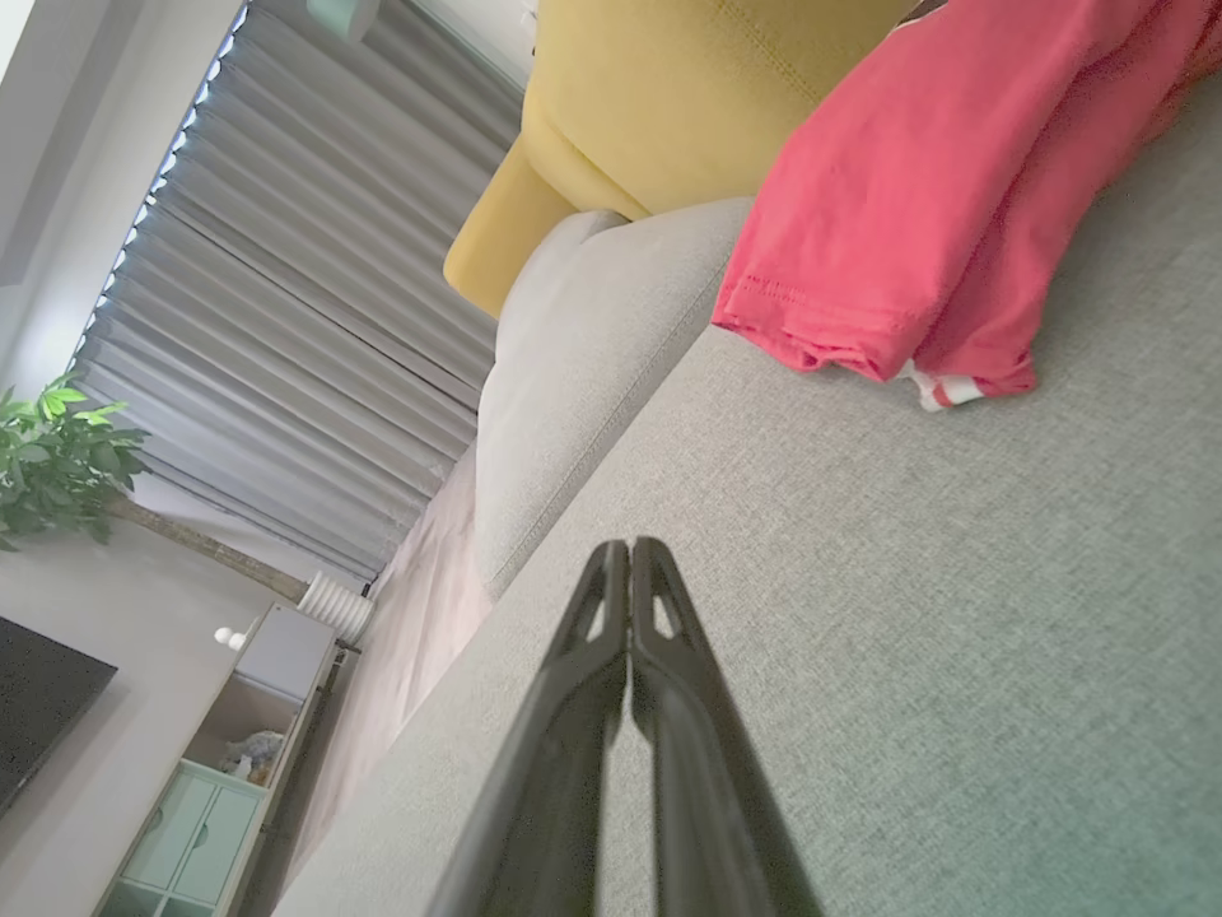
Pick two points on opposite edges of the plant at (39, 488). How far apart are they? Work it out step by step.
True size ≈ 77.3 cm
Edges: (6, 550), (88, 401)
Apparent size = √((88 − 6)² + (550 − 401)²) = 170 px
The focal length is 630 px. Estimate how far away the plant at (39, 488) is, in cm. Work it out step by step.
Depth = focal length × true size / apparent size = 630 × 77.3 / 170 = 286.5 cm
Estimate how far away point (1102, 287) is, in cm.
17.7
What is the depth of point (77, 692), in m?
2.337
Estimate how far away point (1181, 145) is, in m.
0.179
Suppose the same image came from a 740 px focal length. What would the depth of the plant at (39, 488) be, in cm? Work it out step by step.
Depth = focal length × true size / apparent size = 740 × 77.3 / 170 = 336.5 cm
